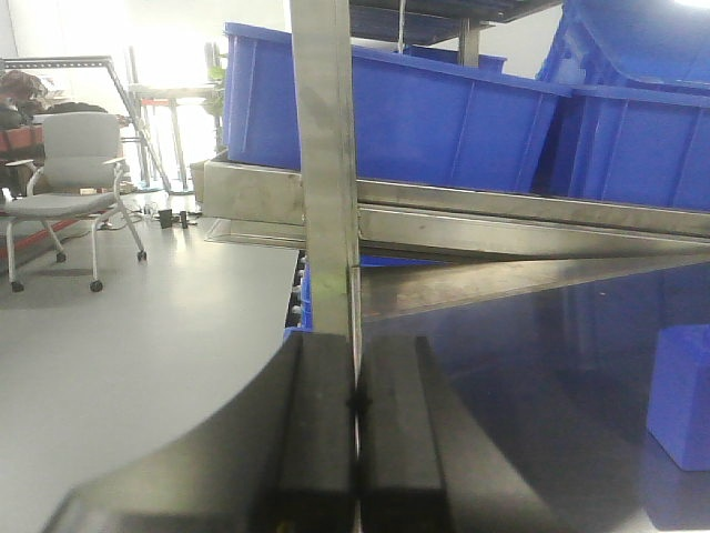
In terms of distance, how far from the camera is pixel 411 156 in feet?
2.46

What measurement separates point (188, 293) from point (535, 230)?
6.256ft

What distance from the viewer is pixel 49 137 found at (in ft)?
8.76

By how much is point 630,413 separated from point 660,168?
47.3cm

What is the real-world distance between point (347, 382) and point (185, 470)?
3.6cm

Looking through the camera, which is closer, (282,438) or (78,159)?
(282,438)

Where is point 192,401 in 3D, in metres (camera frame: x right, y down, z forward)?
(-0.422, 0.446, 1.552)

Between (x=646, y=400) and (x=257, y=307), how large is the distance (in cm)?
188.9

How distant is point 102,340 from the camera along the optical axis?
194.7 cm

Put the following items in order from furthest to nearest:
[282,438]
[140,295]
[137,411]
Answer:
[140,295] → [137,411] → [282,438]

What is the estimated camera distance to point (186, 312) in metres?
2.15

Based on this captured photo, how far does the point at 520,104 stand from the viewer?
0.75 meters

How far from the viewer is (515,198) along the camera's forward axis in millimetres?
703

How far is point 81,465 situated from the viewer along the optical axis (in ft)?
4.29

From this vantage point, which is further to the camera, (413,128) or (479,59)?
(479,59)

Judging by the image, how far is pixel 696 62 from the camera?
970mm

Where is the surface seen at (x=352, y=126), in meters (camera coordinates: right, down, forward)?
(0.011, -0.132, 0.616)

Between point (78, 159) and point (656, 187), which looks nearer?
point (656, 187)

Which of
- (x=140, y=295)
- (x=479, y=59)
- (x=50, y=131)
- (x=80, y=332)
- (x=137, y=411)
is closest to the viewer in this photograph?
(x=479, y=59)

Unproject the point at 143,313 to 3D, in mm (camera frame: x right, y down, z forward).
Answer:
(-779, 276, 2158)

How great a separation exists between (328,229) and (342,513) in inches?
22.48

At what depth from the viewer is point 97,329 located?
203.3cm

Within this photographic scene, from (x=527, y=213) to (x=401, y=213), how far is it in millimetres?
177
